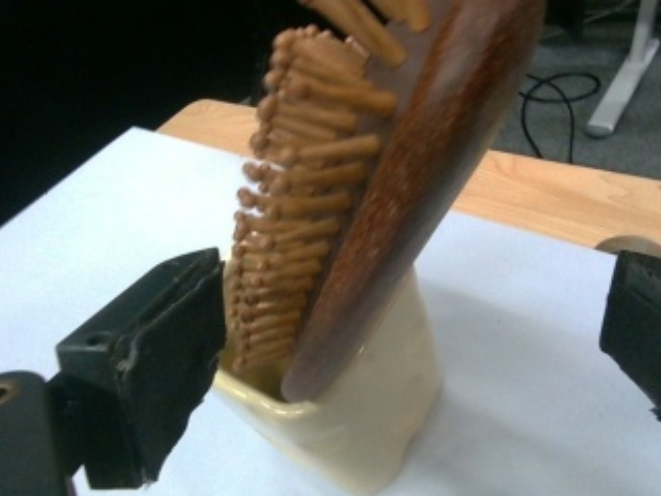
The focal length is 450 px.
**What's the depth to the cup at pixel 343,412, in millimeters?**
155

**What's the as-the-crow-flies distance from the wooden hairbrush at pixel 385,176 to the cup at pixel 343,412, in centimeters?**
10.6

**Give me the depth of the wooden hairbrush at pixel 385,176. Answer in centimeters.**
7.4

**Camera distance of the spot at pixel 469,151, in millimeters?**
68

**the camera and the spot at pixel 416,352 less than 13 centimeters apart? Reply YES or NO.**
NO.

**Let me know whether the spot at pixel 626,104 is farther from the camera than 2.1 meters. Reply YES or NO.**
NO.

